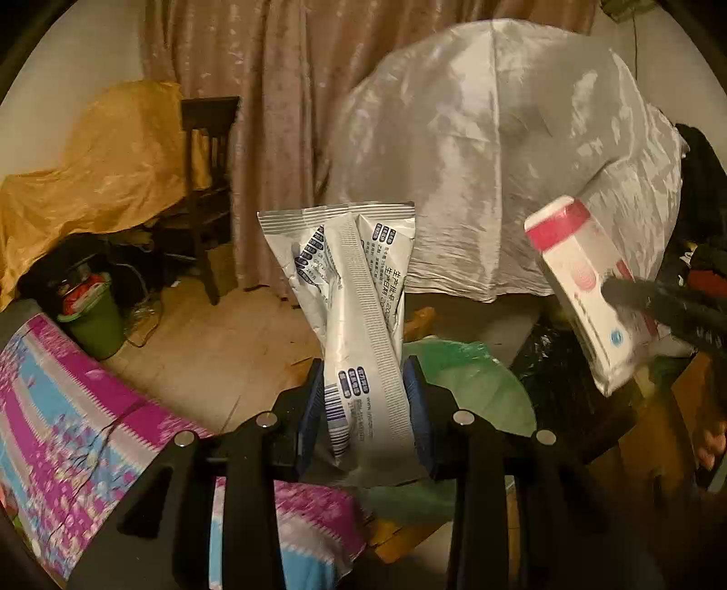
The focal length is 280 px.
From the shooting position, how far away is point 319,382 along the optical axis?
102mm

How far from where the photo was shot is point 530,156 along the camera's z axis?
0.431 m

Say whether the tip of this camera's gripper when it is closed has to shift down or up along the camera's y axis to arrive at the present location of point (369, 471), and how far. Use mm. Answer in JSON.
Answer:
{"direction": "down", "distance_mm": 34}

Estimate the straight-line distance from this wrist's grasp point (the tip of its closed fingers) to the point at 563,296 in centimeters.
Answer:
16.3

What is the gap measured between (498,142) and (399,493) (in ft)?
1.732

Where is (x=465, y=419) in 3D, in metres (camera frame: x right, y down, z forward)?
(0.030, 0.037, 0.077)

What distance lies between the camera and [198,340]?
3.570ft

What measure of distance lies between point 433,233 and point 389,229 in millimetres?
380

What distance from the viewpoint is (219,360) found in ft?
3.346

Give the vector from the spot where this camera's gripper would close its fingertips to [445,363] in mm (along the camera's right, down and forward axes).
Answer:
(128, 67, 300)

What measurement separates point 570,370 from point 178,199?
170.6cm

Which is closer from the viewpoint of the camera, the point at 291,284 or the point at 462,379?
the point at 291,284

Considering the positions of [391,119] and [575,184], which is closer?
[575,184]

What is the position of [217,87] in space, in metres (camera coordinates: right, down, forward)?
(-0.785, -1.123, 0.993)

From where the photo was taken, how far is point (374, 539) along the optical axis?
1.172 feet

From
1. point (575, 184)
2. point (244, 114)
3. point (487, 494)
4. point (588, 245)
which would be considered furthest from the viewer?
point (244, 114)

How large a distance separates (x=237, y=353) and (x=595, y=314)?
117.0cm

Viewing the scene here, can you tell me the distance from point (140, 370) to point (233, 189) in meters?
0.906

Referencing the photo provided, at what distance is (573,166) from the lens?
43.5cm

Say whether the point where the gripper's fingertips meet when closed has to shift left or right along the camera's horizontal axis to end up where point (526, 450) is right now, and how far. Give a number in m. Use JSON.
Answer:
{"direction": "right", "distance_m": 0.048}

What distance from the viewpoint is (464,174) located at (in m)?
0.434

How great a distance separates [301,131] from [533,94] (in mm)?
872

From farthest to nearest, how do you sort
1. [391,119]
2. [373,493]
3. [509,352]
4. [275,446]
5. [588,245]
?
[509,352] > [391,119] > [373,493] > [588,245] > [275,446]

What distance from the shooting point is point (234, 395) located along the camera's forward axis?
0.904 m

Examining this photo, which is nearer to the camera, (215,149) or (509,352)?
(509,352)

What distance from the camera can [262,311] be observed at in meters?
1.288

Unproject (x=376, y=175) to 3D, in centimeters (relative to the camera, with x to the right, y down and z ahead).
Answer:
(3.0, -34.0, 71.1)
